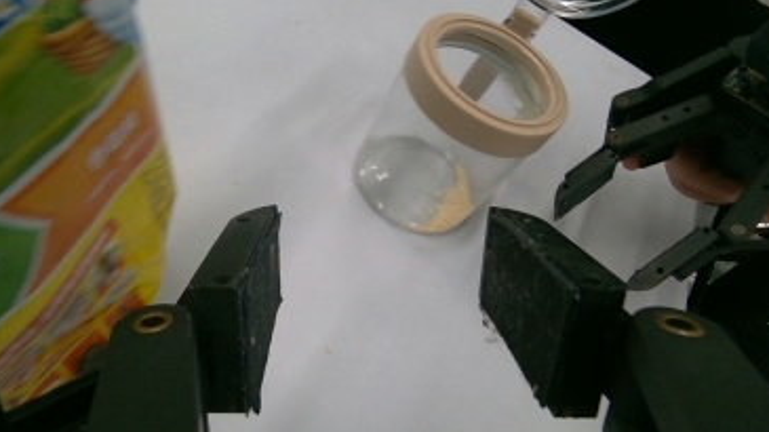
Q: Tell me the width of the jar at (475, 106) in the real world.
A: 0.071m
Q: So how long's the jar at (475, 106)?
A: 0.118m
Q: Let me know the depth of the jar at (475, 106).
A: 0.194m
